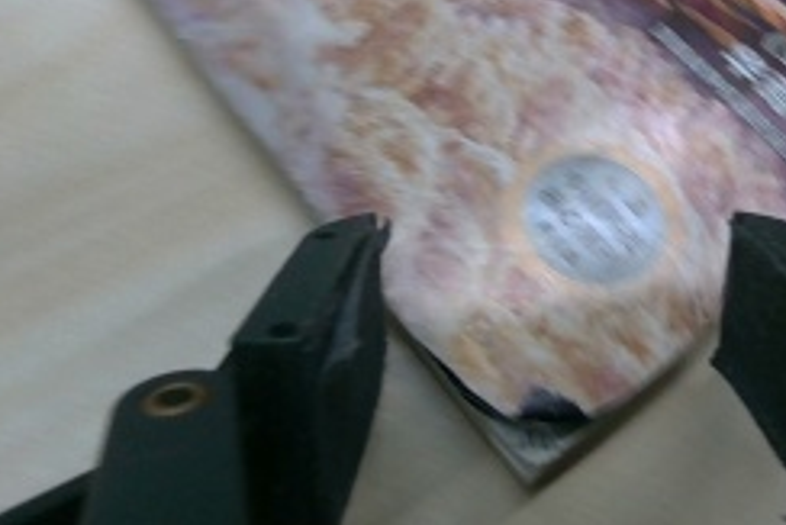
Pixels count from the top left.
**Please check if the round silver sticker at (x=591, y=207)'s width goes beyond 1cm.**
Yes

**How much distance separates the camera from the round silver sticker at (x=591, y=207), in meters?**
0.107m

